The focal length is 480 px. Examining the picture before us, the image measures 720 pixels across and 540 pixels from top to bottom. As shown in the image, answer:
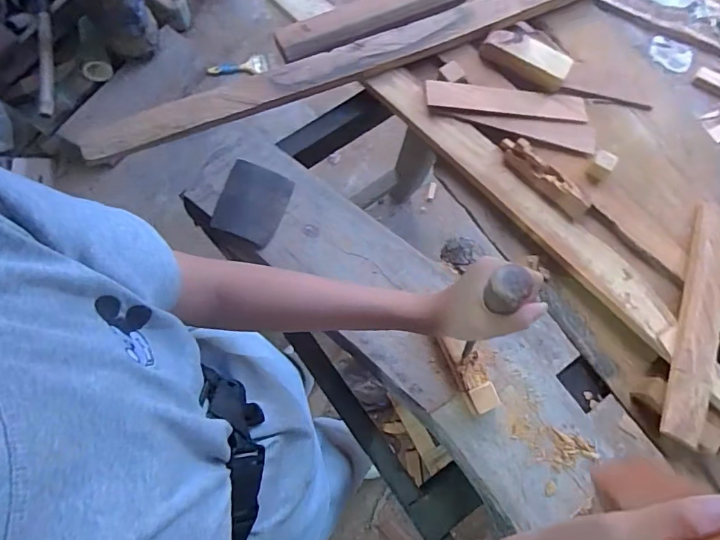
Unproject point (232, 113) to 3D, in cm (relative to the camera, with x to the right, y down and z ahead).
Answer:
(-18.0, -22.1, 67.5)

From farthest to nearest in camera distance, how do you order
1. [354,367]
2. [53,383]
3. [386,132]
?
[386,132] > [354,367] > [53,383]

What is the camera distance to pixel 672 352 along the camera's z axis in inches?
24.83

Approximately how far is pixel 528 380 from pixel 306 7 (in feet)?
2.124

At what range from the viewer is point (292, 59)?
2.324ft

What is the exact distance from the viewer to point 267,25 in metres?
1.468

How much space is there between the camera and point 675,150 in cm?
76.8

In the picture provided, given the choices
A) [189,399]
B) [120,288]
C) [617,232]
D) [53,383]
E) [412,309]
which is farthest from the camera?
[617,232]

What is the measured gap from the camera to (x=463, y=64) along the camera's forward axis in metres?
0.762

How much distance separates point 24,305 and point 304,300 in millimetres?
223

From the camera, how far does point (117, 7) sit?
1.184 meters

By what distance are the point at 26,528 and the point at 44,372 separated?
0.068m

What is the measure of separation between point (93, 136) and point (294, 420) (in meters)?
0.470

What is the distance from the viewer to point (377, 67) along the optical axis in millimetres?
725

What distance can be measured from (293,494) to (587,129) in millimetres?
661

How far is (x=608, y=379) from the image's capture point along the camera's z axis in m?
0.675

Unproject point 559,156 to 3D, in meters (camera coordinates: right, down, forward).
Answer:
(0.303, -0.173, 0.727)

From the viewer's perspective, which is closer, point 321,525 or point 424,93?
point 321,525

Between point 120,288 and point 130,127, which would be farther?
point 130,127

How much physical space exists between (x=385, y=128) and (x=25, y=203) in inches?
51.39

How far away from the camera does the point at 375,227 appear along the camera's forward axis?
2.067 ft

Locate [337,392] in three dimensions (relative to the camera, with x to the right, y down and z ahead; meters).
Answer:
(-0.032, 0.172, 0.672)

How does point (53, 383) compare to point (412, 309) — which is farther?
point (412, 309)
